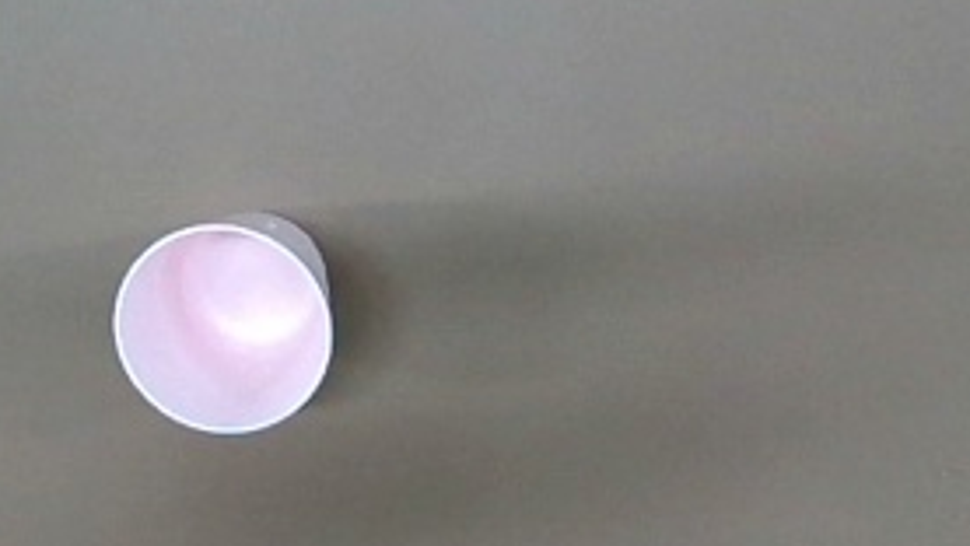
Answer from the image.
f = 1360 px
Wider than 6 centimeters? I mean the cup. yes
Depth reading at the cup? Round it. 54 centimeters
